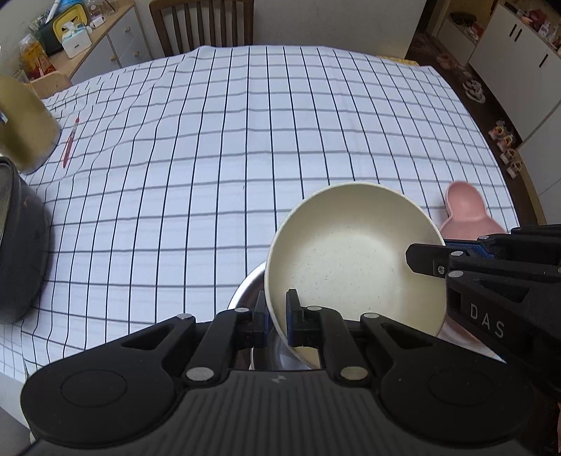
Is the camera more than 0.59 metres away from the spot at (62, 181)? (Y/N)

N

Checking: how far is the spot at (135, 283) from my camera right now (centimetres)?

31

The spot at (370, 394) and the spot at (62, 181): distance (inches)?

21

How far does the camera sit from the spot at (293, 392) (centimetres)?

5

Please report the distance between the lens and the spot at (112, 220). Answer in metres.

0.33

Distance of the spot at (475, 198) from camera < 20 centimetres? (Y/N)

N

